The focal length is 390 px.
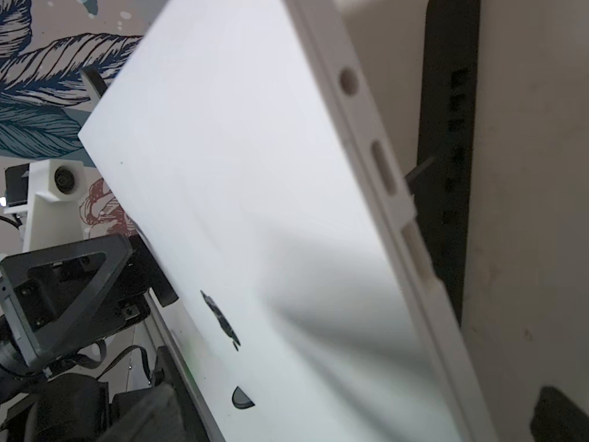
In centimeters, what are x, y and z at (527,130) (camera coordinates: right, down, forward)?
(9.0, -3.3, 13.7)

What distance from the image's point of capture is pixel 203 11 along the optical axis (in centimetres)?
6.4

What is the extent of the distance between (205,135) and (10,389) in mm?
342

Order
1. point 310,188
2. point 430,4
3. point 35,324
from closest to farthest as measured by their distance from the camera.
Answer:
point 310,188
point 430,4
point 35,324

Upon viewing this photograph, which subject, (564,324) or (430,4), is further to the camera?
(430,4)

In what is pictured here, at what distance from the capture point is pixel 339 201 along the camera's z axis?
6.2cm

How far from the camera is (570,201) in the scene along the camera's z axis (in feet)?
0.407

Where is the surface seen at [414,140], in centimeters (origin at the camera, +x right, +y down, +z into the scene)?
(6.1, -3.8, 18.7)

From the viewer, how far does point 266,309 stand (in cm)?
13.4

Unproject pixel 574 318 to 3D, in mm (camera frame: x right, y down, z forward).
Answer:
(95, 31, 123)

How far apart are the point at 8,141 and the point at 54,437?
44.1 centimetres

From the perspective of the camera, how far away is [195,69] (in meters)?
0.079

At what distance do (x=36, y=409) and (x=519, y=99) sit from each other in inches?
19.03

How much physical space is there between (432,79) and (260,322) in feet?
0.403

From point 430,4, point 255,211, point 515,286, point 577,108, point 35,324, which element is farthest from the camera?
point 35,324

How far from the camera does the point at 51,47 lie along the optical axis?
64.7cm

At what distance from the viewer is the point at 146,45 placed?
10.1 centimetres

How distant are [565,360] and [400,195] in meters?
0.112

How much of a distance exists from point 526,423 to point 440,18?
15.9cm

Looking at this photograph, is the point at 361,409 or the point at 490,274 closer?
the point at 361,409

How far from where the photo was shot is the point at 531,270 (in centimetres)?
13.6

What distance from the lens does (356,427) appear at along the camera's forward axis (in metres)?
0.123
